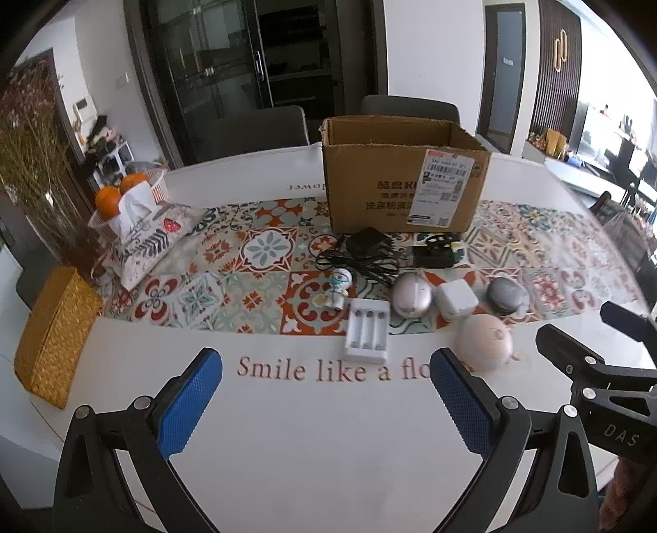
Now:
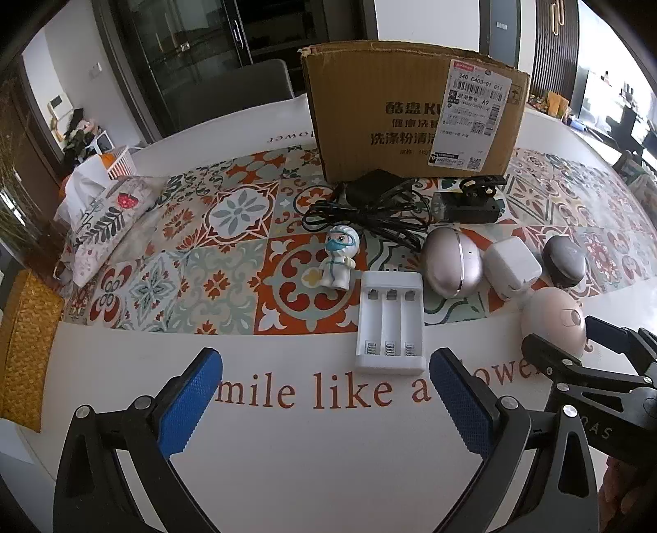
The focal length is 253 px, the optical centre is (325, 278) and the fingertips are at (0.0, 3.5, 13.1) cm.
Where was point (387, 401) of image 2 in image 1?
[362, 378]
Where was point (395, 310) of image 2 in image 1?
[371, 324]
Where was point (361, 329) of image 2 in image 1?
[348, 334]
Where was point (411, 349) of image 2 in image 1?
[379, 347]
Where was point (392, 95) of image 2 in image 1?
[382, 176]
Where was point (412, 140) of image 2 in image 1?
[396, 206]
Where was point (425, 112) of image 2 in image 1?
[405, 188]
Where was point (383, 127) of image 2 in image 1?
[375, 198]
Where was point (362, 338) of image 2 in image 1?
[349, 339]
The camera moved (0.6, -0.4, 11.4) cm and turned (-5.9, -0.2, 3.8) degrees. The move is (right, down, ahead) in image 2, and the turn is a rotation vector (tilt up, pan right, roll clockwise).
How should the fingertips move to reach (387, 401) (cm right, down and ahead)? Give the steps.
Same point in image 1: (362, 378)
Lens distortion: large, but it has little effect on this depth
With the camera's turn undone = (362, 378) rotated by (5.9, 0.2, -3.8) degrees = (367, 346)
Shift in y = 346 - 401 = -55 px
Pixels from centre = 346 - 278 = 68 px
Depth = (focal length · move down - pixels from centre · move ahead) / shift = (253 · (-0.4) - 68 · 11.4) / (-55) = (-101.2 - 775.2) / (-55) = -876.4 / (-55) = 15.9 cm
Right of the camera ≈ 4.3 cm
Down from the camera ≈ 8.6 cm
Offset = (right, down, depth) - fingertips = (4.3, 8.6, 15.9) - (0.0, 3.5, 13.1) = (4.3, 5.1, 2.8) cm
Is that point where the fingertips would close? no
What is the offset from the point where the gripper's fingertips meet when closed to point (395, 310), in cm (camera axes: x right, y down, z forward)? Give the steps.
Same point in image 1: (371, 324)
Lens distortion: small
With the camera's turn undone = (371, 324) rotated by (5.9, 0.2, -3.8) degrees = (373, 294)
Shift in x = 373 - 395 = -22 px
Pixels from centre = 373 - 325 = 48 px
Depth = (focal length · move right - pixels from centre · move ahead) / shift = (253 · 0.6 - 48 · 11.4) / (-22) = (151.8 - 547.2) / (-22) = -395.4 / (-22) = 18.0 cm
Right of the camera ≈ 5.2 cm
Down from the camera ≈ 2.3 cm
Offset = (right, down, depth) - fingertips = (5.2, 2.3, 18.0) - (0.0, 3.5, 13.1) = (5.2, -1.2, 4.9) cm
Is that point where the fingertips would close? no
